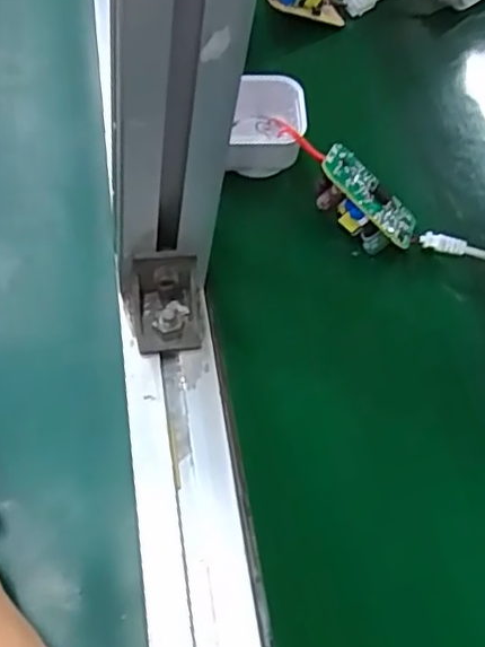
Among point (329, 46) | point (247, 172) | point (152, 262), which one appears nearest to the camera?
point (152, 262)

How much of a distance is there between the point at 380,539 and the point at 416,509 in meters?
0.026

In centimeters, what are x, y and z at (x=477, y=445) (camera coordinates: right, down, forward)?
(13.3, 6.8, 38.7)

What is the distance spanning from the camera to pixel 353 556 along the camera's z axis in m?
0.387

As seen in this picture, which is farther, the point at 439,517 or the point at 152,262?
the point at 439,517

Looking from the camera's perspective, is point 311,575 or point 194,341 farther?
point 311,575

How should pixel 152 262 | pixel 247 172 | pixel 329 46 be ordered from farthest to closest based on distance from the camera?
pixel 329 46, pixel 247 172, pixel 152 262

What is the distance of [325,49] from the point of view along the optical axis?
0.478 metres

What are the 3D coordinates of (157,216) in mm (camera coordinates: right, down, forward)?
(-35, -44, 281)

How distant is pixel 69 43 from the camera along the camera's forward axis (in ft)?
1.296

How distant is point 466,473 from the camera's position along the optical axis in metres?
0.388

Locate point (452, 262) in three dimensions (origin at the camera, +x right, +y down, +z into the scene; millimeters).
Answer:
(112, -33, 361)

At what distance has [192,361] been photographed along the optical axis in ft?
1.002

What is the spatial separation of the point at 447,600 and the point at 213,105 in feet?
0.993

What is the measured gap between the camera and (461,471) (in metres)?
0.388

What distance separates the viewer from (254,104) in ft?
1.238

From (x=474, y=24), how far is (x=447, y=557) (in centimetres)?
38.4

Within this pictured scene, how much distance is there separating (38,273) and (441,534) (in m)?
0.262

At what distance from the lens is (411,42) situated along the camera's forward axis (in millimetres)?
506

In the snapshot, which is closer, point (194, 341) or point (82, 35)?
point (194, 341)

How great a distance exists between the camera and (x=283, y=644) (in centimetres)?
37.9

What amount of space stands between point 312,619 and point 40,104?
324mm
